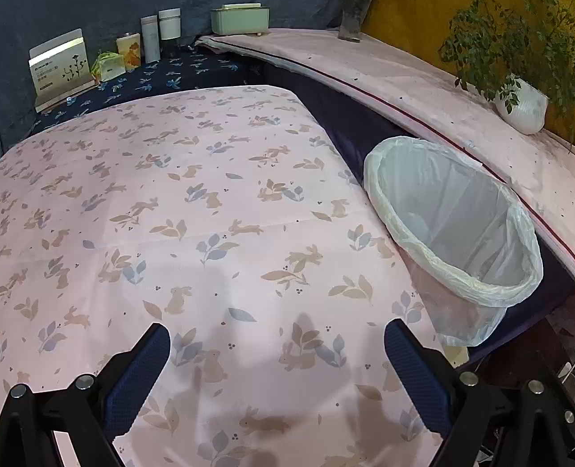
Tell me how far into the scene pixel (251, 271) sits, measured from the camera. 20.8 centimeters
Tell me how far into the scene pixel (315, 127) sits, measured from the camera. 36.2 centimeters
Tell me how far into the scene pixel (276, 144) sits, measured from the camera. 33.0 centimeters
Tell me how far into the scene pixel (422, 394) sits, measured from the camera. 7.3 centimeters
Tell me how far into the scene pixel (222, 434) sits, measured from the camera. 12.8 centimeters
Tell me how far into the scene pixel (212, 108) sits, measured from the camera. 40.2 centimeters
